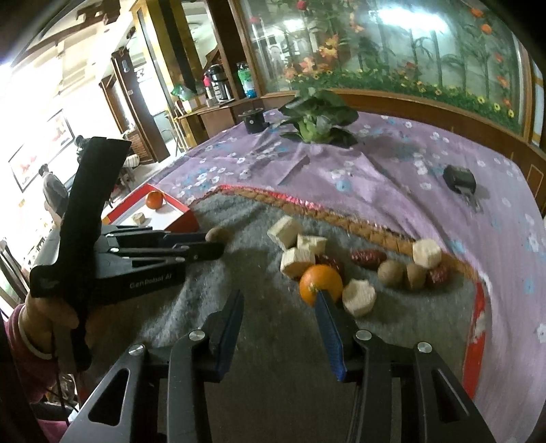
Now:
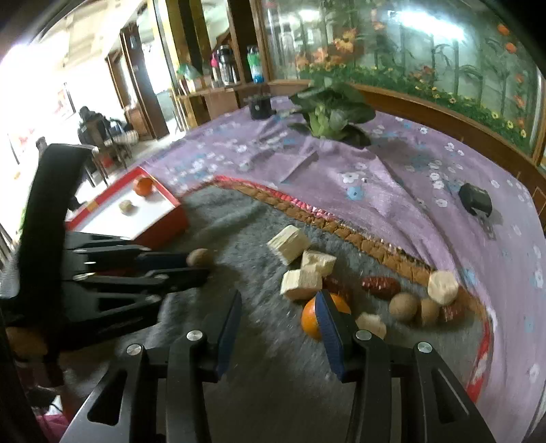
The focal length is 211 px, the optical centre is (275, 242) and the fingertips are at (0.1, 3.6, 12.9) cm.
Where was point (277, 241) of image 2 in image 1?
[275, 228]
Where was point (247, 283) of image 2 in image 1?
[252, 269]
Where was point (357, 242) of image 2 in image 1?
[345, 225]
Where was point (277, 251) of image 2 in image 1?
[276, 238]
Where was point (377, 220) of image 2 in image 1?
[363, 206]
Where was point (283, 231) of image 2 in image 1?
[279, 221]
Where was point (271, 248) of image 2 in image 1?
[271, 237]
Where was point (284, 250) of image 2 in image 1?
[281, 236]
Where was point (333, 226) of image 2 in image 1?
[324, 215]
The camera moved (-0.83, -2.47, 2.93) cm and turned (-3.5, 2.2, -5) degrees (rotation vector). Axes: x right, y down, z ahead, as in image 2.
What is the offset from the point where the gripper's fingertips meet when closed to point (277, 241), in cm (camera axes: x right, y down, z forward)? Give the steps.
In image 1: (275, 228)
Lens distortion: small
Without the rotation = (275, 228) rotated by (3.5, -2.2, 5) degrees = (269, 215)
Disparity in y = 215 - 241 = -26 px
Pixels from centre = 215 - 242 = -27 px
Depth = (focal length · move down - pixels from centre · move ahead) / disparity = (211 · (-2.47) - (-27) · 2.93) / (-26) = (-521.17 - (-79.11)) / (-26) = -442.06 / (-26) = 17.0 cm
Right of the camera = (x - centre x) · depth / focal length = (277 - 275) · 17.0 / 211 = 0.2 cm
Down from the camera = (y - centre y) · depth / focal length = (241 - 242) · 17.0 / 211 = -0.1 cm
From the fingertips = (right, down, depth) - fingertips = (0.2, -0.1, 17.0) - (0.1, 3.6, 12.9) = (0.1, -3.7, 4.1) cm
Between the fingers? no
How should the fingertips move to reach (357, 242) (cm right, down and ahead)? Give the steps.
In image 1: (345, 225)
Lens distortion: small
Without the rotation = (345, 225) rotated by (3.5, -2.2, 5) degrees = (338, 218)
Disparity in y = 218 - 242 = -24 px
Pixels from centre = 218 - 242 = -24 px
Depth = (focal length · move down - pixels from centre · move ahead) / disparity = (211 · (-2.47) - (-24) · 2.93) / (-24) = (-521.17 - (-70.32)) / (-24) = -450.85 / (-24) = 18.8 cm
Right of the camera ≈ 7.8 cm
Down from the camera ≈ 0.1 cm
From the fingertips = (right, down, depth) - fingertips = (7.8, 0.1, 18.8) - (0.1, 3.6, 12.9) = (7.7, -3.5, 5.9) cm
Between the fingers? no
